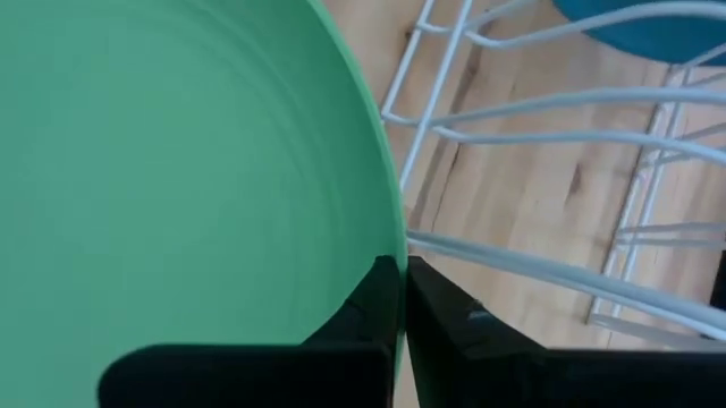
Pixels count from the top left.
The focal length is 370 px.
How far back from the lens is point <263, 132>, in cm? 13.3 centimetres from the camera.
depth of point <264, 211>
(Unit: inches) Approximately 5.5 inches.
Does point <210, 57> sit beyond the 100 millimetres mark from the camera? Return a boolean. True
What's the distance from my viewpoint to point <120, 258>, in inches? Depth: 5.6 inches.
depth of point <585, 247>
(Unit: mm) Estimated at 317 millimetres.
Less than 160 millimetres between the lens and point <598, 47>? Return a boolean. False
